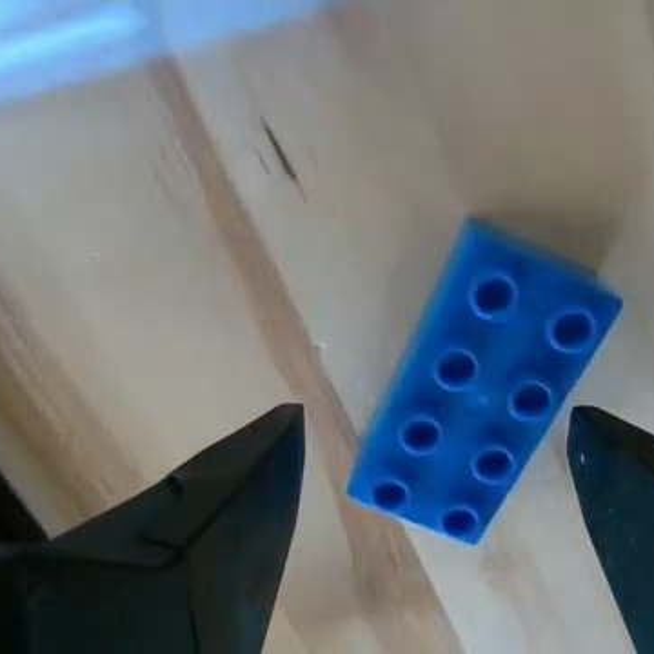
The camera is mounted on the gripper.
Q1. sideways move needed to align with the blue studded block, in meters? Just the number. Positive means right.
A1. 0.008

Q2. Approach-axis distance from fingertips to the blue studded block, please. Use meters. Just the number.
A2. 0.010

Q3. In the gripper frame, how far must I translate up or down so I'm aligned with the blue studded block, in meters? Just the number. Positive means down.
A3. -0.001

